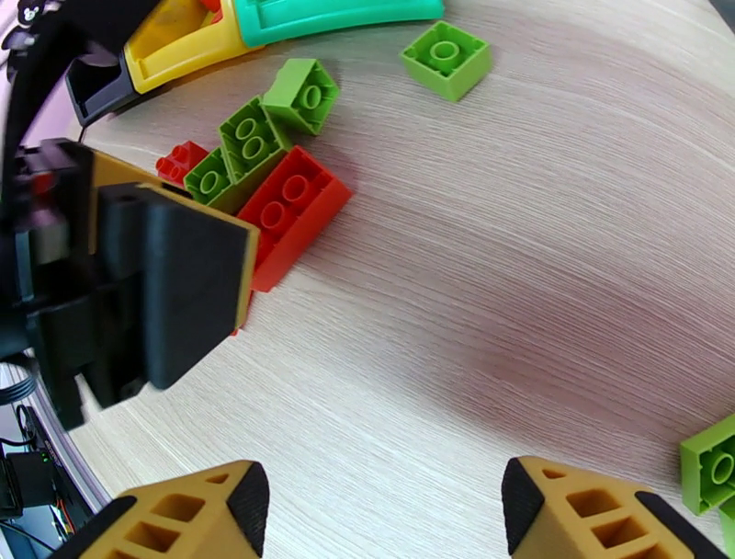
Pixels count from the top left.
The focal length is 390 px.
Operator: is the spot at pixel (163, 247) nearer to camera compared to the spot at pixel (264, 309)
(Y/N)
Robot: Y
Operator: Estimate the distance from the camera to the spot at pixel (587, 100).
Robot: 0.150m
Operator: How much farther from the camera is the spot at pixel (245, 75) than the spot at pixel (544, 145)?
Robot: 0.070m
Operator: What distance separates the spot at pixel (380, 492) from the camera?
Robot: 0.157m
